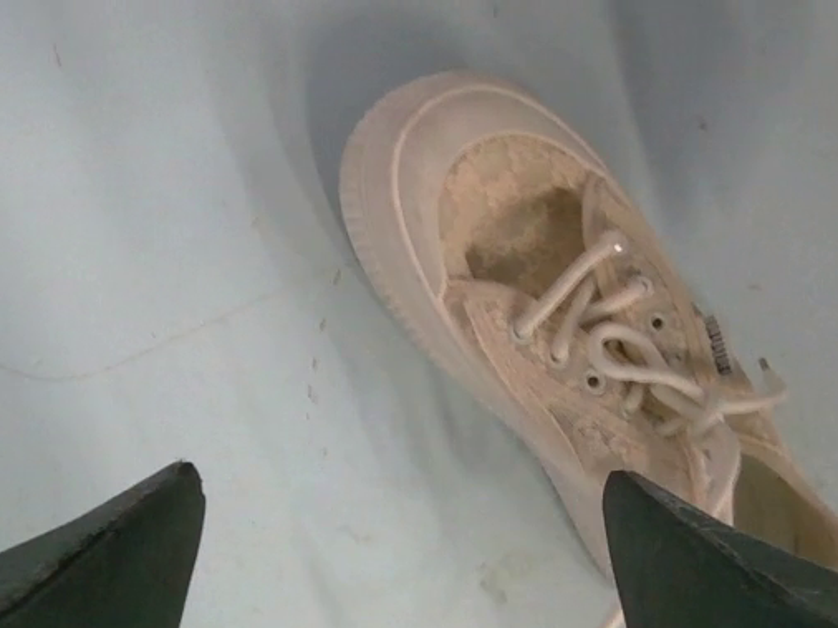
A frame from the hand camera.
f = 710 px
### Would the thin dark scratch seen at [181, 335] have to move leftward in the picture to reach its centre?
no

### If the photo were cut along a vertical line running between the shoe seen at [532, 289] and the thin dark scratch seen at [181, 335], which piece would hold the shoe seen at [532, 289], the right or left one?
right

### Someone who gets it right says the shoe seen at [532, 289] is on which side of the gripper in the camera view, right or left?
right

